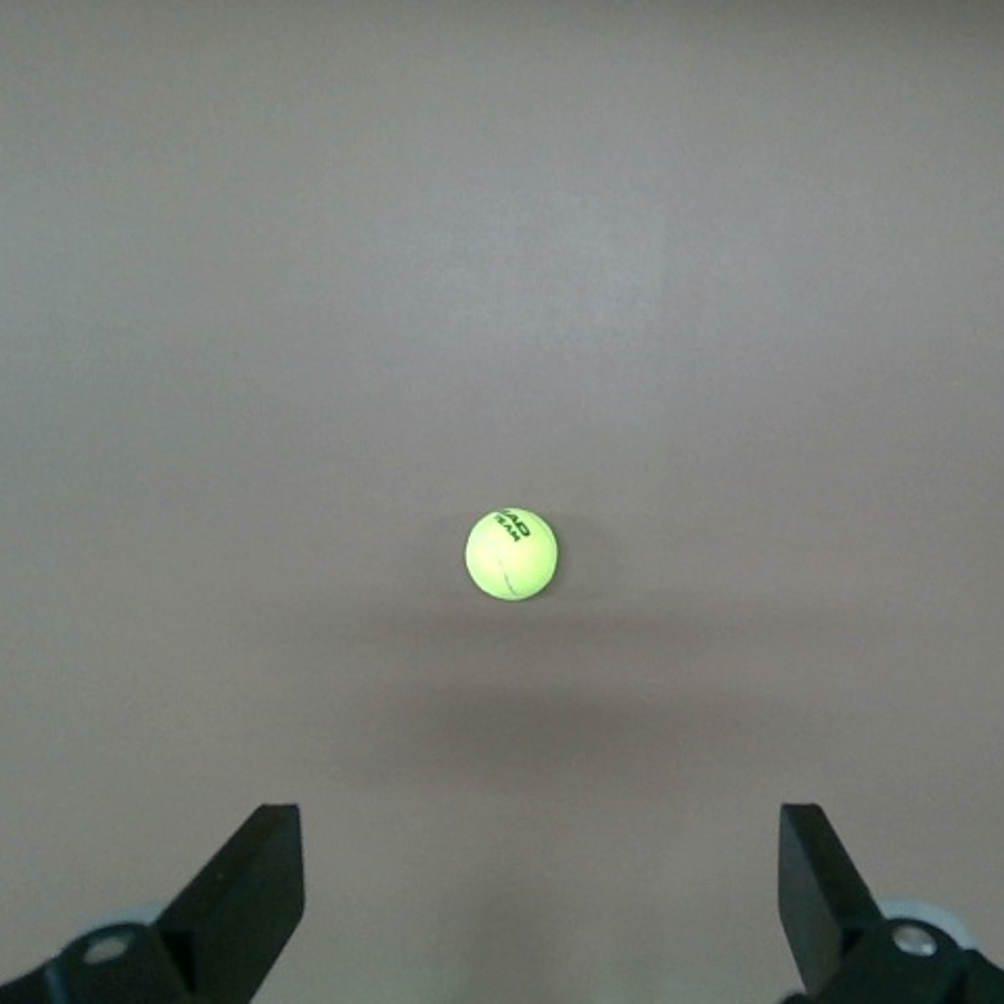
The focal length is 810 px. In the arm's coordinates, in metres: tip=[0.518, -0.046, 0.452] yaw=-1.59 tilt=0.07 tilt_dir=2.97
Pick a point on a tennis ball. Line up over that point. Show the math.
Tennis ball: at (511, 544)
Spot straight below the gripper: (587, 501)
Offset right in the picture ~ -0.053 m
Offset up in the picture ~ -0.022 m
Picture right, in the arm's axes = (cos(yaw), sin(yaw)) = (cos(-1.59), sin(-1.59)) = (-0.019, -1.000)
Picture up, in the arm's axes = (-sin(yaw), cos(yaw)) = (1.000, -0.019)
Move = offset right * picture right + offset up * picture up = -0.053 * (-0.019, -1.000) + (-0.022) * (1.000, -0.019) = (-0.021, 0.053) m
Goal = tip + move = (0.518, -0.046) + (-0.021, 0.053) = (0.497, 0.007) m
Distance to move = sqrt((-0.021)**2 + 0.053**2) = 0.057 m
Lined up to begin with (within 0.02 m)? 0.057 >= 0.02, so no
